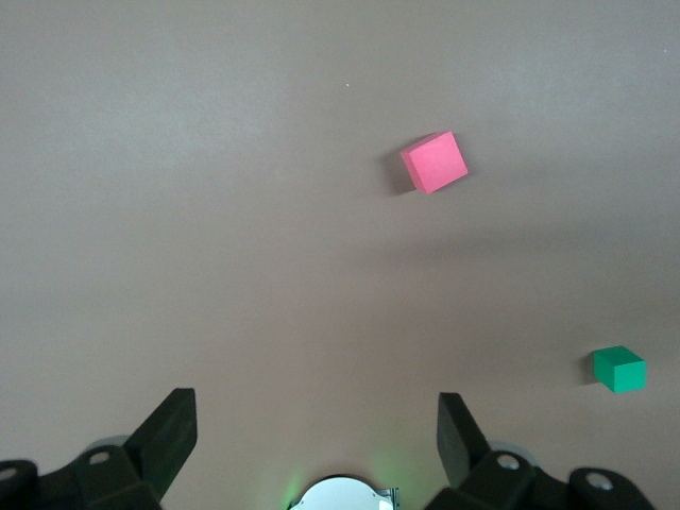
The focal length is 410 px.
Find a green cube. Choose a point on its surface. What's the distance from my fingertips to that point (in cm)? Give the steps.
Where the fingertips would meet: at (317, 415), depth ≈ 16.4 cm
Green cube: at (619, 369), depth ≈ 62.9 cm
Forward = object depth - fingertip depth = 62.9 - 16.4 = 46.5 cm
Right of the fingertips ≈ 43.7 cm
Down from the fingertips ≈ 10.7 cm
Total distance = sqrt(forward^2 + right^2 + down^2) = sqrt(46.5^2 + 43.7^2 + 10.7^2) = 64.7 cm
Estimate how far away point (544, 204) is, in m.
0.605
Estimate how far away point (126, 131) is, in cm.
55.1
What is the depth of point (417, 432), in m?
0.703
